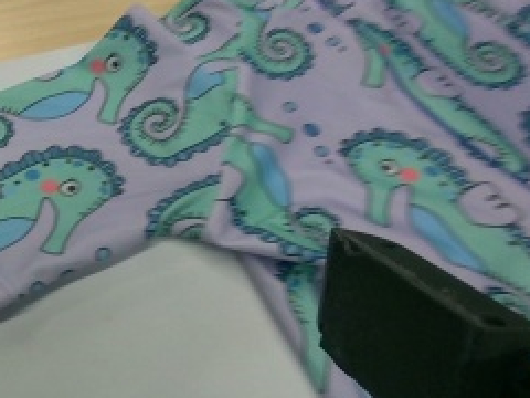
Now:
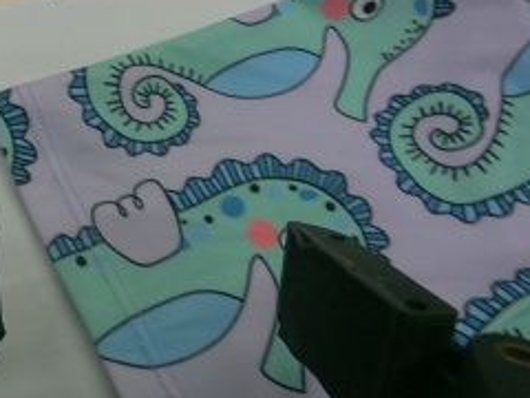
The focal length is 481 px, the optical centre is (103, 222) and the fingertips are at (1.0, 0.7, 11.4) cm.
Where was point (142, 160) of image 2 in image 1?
out of view
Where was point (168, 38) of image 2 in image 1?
out of view
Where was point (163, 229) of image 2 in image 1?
out of view
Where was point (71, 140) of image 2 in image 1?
out of view
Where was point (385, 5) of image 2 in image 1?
[123, 62]
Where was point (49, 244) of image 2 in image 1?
out of view
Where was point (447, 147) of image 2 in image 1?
[159, 130]
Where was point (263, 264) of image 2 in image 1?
[49, 201]
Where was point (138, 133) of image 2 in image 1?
out of view
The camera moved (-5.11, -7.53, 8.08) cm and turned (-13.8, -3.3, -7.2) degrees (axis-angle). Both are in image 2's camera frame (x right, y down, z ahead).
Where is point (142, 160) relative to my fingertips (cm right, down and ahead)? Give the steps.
Match in image 1: out of view, so can't triangulate
Depth by eye ≈ 13.9 cm
Right of the camera = (x - centre x) * depth / focal length = (142 - 103) * 13.9 / 481 = 1.1 cm
Down from the camera = (y - centre y) * depth / focal length = (160 - 222) * 13.9 / 481 = -1.8 cm
Offset = (right, down, depth) - fingertips = (1.1, -1.8, 13.9) - (1.0, 0.7, 11.4) = (0.1, -2.5, 2.5) cm
Between the fingers? no
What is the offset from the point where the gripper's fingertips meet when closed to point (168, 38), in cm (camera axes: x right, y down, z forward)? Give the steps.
Match in image 1: out of view, so can't triangulate
Depth by eye ≈ 15.6 cm
Right of the camera = (x - centre x) * depth / focal length = (168 - 103) * 15.6 / 481 = 2.1 cm
Down from the camera = (y - centre y) * depth / focal length = (38 - 222) * 15.6 / 481 = -6.0 cm
Offset = (right, down, depth) - fingertips = (2.1, -6.0, 15.6) - (1.0, 0.7, 11.4) = (1.1, -6.7, 4.2) cm
Between the fingers? no
